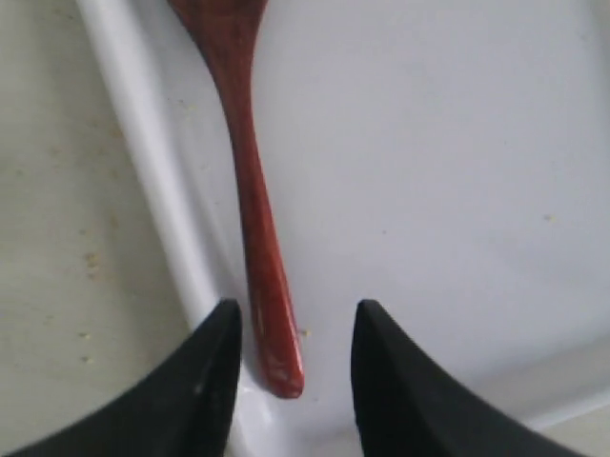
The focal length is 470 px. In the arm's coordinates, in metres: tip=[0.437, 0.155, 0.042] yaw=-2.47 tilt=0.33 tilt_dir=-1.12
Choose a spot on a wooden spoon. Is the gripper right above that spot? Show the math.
Wooden spoon: at (223, 26)
Spot straight below the gripper: (288, 294)
Error right in the image ≈ -0.024 m
Error up in the image ≈ 0.091 m
Image right, in the arm's axes = (cos(yaw), sin(yaw)) = (cos(-2.47), sin(-2.47)) = (-0.783, -0.622)
Image up, in the arm's axes = (-sin(yaw), cos(yaw)) = (0.622, -0.783)
Move = error right × image right + error up × image up = -0.024 × (-0.783, -0.622) + 0.091 × (0.622, -0.783) = (0.075, -0.056) m
New position = tip + move = (0.437, 0.155) + (0.075, -0.056) = (0.512, 0.099) m
Length of the move = √(0.075² + (-0.056)²) = 0.094 m
Lined up (within 0.02 m)? 0.094 ≥ 0.02, so no
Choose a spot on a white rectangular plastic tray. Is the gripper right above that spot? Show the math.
White rectangular plastic tray: at (435, 132)
Spot straight below the gripper: (288, 294)
Error right in the image ≈ 0.052 m
Error up in the image ≈ 0.059 m
Image right, in the arm's axes = (cos(yaw), sin(yaw)) = (cos(-2.47), sin(-2.47)) = (-0.783, -0.622)
Image up, in the arm's axes = (-sin(yaw), cos(yaw)) = (0.622, -0.783)
Move = error right × image right + error up × image up = 0.052 × (-0.783, -0.622) + 0.059 × (0.622, -0.783) = (-0.004, -0.079) m
New position = tip + move = (0.437, 0.155) + (-0.004, -0.079) = (0.433, 0.076) m
Length of the move = √((-0.004)² + (-0.079)²) = 0.079 m
Lined up (within 0.02 m)? 0.079 ≥ 0.02, so no
